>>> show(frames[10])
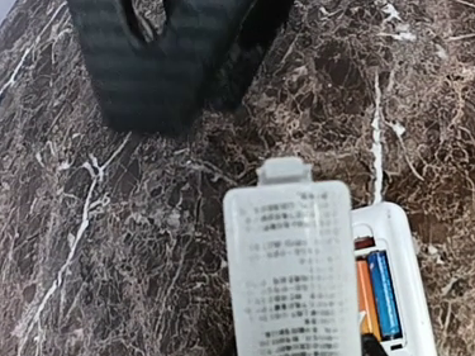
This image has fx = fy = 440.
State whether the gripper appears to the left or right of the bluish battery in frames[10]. left
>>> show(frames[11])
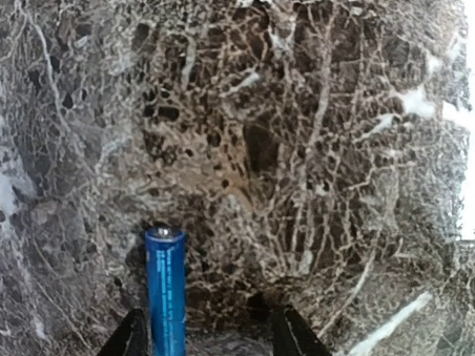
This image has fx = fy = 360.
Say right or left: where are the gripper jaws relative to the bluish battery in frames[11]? right
